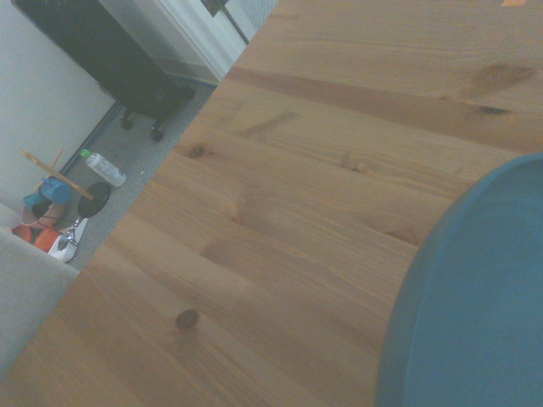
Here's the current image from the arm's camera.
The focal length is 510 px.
Looking through the camera, the spot at pixel (537, 147) is about forty-one centimetres away.
The spot at pixel (324, 72) is at a depth of fifty-seven centimetres.
The range from the camera to the spot at pixel (36, 134) is one hundred sixty-six centimetres.
